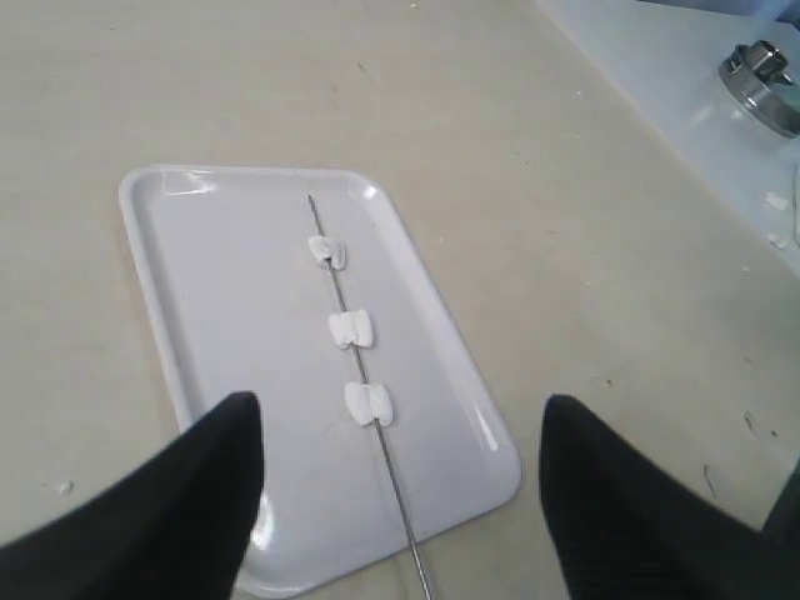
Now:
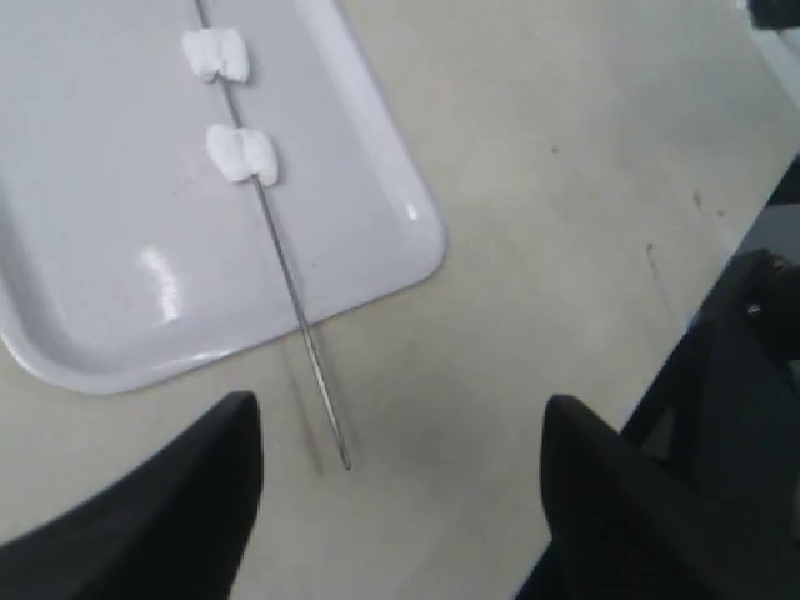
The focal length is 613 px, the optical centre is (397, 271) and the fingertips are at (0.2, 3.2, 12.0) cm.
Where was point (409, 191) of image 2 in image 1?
[490, 426]
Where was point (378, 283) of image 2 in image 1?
[469, 506]
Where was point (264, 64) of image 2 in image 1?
[381, 330]
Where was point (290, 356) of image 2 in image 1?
[402, 570]
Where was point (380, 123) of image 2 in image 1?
[466, 370]
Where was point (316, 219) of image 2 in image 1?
[420, 452]
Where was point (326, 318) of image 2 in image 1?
[430, 537]
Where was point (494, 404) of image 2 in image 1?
out of view
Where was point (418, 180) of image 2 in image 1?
[496, 416]
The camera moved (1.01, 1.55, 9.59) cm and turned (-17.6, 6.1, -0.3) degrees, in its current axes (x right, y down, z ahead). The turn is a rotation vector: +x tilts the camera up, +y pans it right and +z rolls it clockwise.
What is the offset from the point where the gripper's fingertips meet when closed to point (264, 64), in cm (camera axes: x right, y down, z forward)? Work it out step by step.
Same point in image 1: (381, 330)
Lens distortion: small
Corrected for the turn = (381, 330) rotated by (17.6, -6.1, 0.3) degrees = (314, 139)
Parallax in y = 139 - 64 = 75 px
Pixels from centre = 139 - 271 = -132 px
Depth = (focal length × move down - pixels from centre × move ahead) / parallax = (613 × 1.55 - (-132) × 9.59) / 75 = (950.15 - (-1265.88)) / 75 = 2216.03 / 75 = 29.5 cm
Right of the camera = (x - centre x) × depth / focal length = (264 - 397) × 29.5 / 613 = -6.4 cm
Down from the camera = (y - centre y) × depth / focal length = (64 - 271) × 29.5 / 613 = -10.0 cm
Offset = (right, down, depth) - fingertips = (-6.4, -10.0, 29.5) - (0.2, 3.2, 12.0) = (-6.6, -13.2, 17.5) cm
Would closing now pinch that exact spot? no
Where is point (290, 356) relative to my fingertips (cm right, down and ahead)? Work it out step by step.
Same point in image 1: (402, 570)
Lens distortion: small
Corrected for the turn = (402, 570) rotated by (17.6, -6.1, 0.3) degrees = (338, 362)
Parallax in x = 338 - 290 = 48 px
Pixels from centre = 338 - 397 = -59 px
Depth = (focal length × move right - pixels from centre × move ahead) / parallax = (613 × 1.01 - (-59) × 9.59) / 48 = (619.13 - (-565.81)) / 48 = 1184.94 / 48 = 24.7 cm
Right of the camera = (x - centre x) × depth / focal length = (290 - 397) × 24.7 / 613 = -4.3 cm
Down from the camera = (y - centre y) × depth / focal length = (356 - 271) × 24.7 / 613 = 3.4 cm
Offset = (right, down, depth) - fingertips = (-4.3, 3.4, 24.7) - (0.2, 3.2, 12.0) = (-4.5, 0.2, 12.7) cm
Would closing now pinch that exact spot? no
